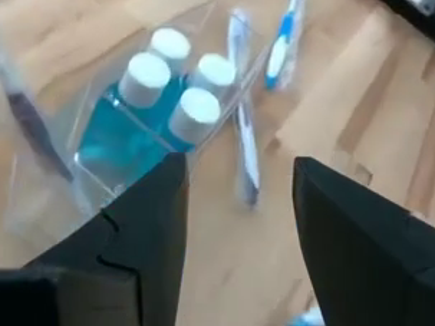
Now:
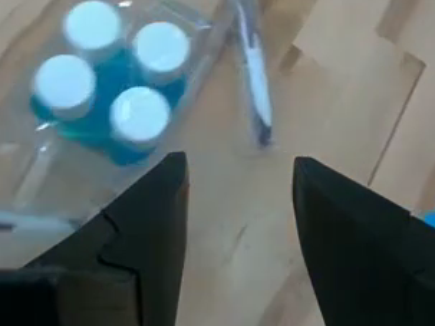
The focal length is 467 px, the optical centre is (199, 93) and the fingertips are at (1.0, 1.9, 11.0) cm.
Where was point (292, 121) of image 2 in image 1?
[273, 192]
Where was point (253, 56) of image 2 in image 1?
[247, 135]
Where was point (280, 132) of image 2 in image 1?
[265, 198]
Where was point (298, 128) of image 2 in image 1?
[278, 198]
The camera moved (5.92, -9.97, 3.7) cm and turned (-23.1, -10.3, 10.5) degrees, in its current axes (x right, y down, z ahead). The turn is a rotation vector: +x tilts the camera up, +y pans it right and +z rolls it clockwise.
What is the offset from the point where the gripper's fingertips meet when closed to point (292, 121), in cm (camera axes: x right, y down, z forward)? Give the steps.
In image 1: (273, 192)
Lens distortion: small
With the camera's turn undone = (273, 192) rotated by (23.1, 10.3, -10.5) degrees = (364, -22)
Shift in y = -22 - 121 = -143 px
Pixels from centre = -22 - 93 = -115 px
Depth = (focal length * move down - pixels from centre * move ahead) / shift = (467 * (-9.97) - (-115) * 3.7) / (-143) = (-4655.99 - (-425.5)) / (-143) = -4230.49 / (-143) = 29.6 cm
Right of the camera = (x - centre x) * depth / focal length = (292 - 199) * 29.6 / 467 = 5.9 cm
Down from the camera = (y - centre y) * depth / focal length = (121 - 93) * 29.6 / 467 = 1.8 cm
Offset = (right, down, depth) - fingertips = (5.9, 1.8, 29.6) - (1.0, 1.9, 11.0) = (4.9, -0.1, 18.6) cm
Between the fingers? no
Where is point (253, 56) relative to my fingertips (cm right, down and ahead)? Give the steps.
In image 1: (247, 135)
Lens distortion: small
With the camera's turn undone = (247, 135) rotated by (23.1, 10.3, -10.5) degrees = (329, -79)
Shift in y = -79 - 56 = -135 px
Pixels from centre = -79 - 93 = -172 px
Depth = (focal length * move down - pixels from centre * move ahead) / shift = (467 * (-9.97) - (-172) * 3.7) / (-135) = (-4655.99 - (-636.4)) / (-135) = -4019.59 / (-135) = 29.8 cm
Right of the camera = (x - centre x) * depth / focal length = (253 - 199) * 29.8 / 467 = 3.4 cm
Down from the camera = (y - centre y) * depth / focal length = (56 - 93) * 29.8 / 467 = -2.4 cm
Offset = (right, down, depth) - fingertips = (3.4, -2.4, 29.8) - (1.0, 1.9, 11.0) = (2.4, -4.3, 18.8) cm
Between the fingers? no
